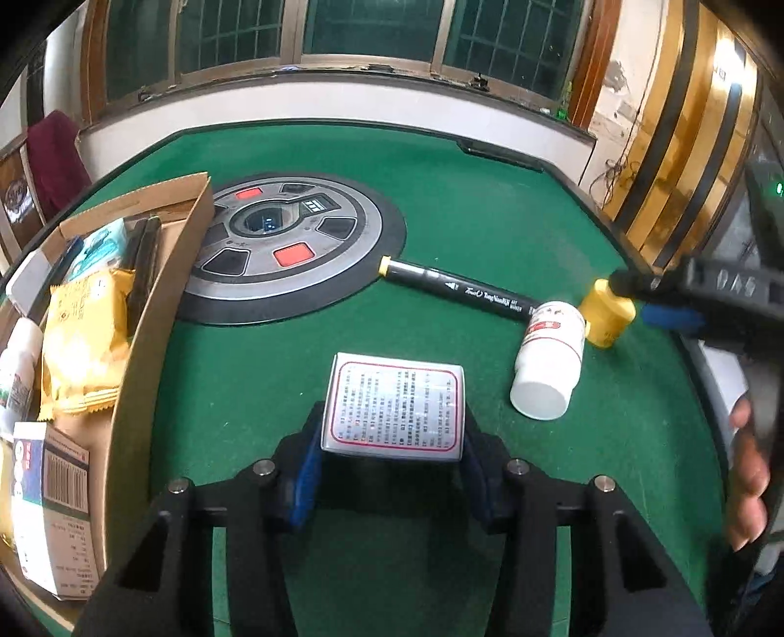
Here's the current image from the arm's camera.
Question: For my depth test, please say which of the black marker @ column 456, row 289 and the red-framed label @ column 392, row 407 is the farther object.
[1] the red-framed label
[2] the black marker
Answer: 2

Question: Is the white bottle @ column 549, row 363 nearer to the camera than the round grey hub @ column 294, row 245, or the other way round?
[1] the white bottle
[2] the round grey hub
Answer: 1

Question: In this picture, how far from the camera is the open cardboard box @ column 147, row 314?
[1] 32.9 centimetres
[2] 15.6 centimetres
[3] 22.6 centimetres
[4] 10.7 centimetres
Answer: 4

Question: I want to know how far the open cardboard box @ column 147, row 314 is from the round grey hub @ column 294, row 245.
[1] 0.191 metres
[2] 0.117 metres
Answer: 2

